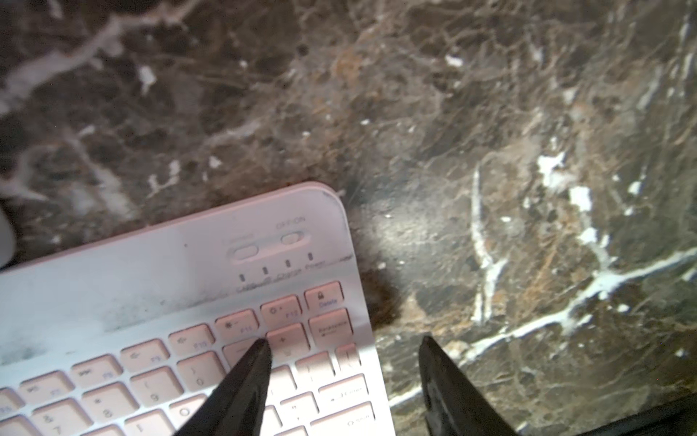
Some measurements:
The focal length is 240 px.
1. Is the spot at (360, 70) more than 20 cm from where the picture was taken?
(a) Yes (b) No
(b)
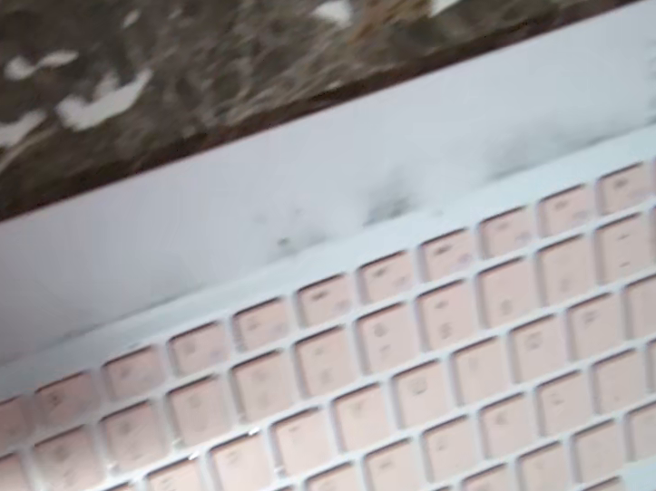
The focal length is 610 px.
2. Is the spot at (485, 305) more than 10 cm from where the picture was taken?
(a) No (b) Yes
(b)
